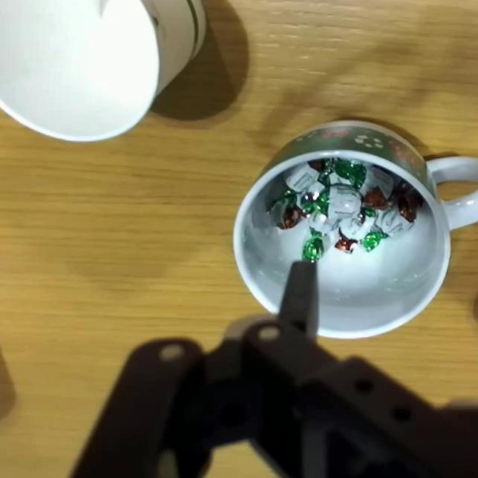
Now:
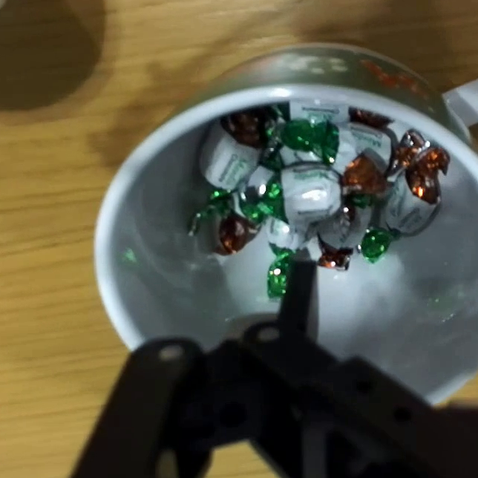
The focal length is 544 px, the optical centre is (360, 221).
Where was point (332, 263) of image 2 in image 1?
[343, 247]
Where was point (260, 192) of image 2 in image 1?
[315, 196]
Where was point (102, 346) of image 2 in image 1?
[176, 276]
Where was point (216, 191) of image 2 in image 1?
[289, 190]
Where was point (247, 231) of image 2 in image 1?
[299, 217]
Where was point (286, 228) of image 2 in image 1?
[323, 219]
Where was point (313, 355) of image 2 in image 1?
on the gripper
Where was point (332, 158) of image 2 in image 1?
[359, 185]
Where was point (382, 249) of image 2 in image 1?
[375, 244]
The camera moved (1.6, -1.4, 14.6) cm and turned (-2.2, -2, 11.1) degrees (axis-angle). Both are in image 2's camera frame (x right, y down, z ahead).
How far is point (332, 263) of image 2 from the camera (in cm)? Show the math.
Same point in image 1: (343, 247)
Lens distortion: small
With the camera's turn undone = (343, 247) rotated by (2.2, 2, -11.1) degrees = (365, 227)
Shift in y = 227 - 263 = -36 px
Pixels from centre = 227 - 221 = 6 px
Depth = (focal length * move down - pixels from centre * move ahead) / shift = (544 * (-1.4) - 6 * 14.6) / (-36) = (-761.6 - 87.6) / (-36) = -849.2 / (-36) = 23.6 cm
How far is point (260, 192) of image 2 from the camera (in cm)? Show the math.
Same point in image 1: (315, 196)
Lens distortion: small
With the camera's turn undone = (315, 196) rotated by (2.2, 2, -11.1) degrees = (328, 183)
Shift in x = 328 - 260 = 68 px
Pixels from centre = 328 - 360 = -32 px
Depth = (focal length * move right - pixels from centre * move ahead) / shift = (544 * 1.6 - (-32) * 14.6) / 68 = (870.4 - (-467.2)) / 68 = 1337.6 / 68 = 19.7 cm
